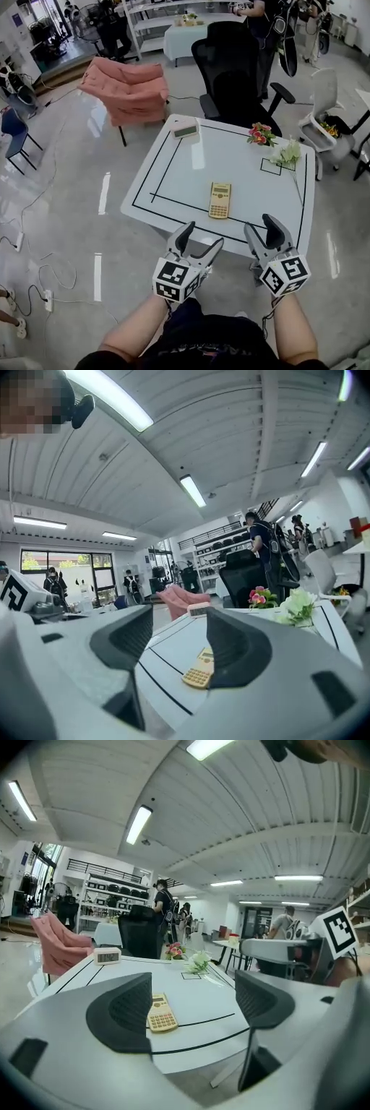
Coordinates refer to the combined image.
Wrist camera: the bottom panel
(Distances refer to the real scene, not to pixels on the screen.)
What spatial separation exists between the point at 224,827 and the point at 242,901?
4.106 meters

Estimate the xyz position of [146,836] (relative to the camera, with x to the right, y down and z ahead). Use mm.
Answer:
(-977, -2110, 2132)

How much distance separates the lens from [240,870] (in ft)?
9.697

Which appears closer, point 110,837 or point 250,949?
point 250,949

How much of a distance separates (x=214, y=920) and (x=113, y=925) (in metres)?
4.244

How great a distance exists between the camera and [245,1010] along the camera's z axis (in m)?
0.067

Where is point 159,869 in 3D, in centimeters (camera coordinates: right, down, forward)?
(-99.6, -210.1, 381.6)

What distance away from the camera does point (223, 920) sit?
16.173 feet

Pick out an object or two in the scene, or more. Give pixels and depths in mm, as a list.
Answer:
- calculator [159,1013]: 267 mm

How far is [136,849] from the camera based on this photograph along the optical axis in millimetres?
2704

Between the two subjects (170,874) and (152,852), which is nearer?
(152,852)

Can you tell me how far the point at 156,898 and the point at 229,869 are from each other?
2.668m

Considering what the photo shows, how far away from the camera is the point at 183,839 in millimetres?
2141

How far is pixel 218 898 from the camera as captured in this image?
5117 millimetres

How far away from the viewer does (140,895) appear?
10.782ft

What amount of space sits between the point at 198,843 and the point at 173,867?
160.3 cm

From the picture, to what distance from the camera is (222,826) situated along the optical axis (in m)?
1.528

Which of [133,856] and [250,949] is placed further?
[133,856]
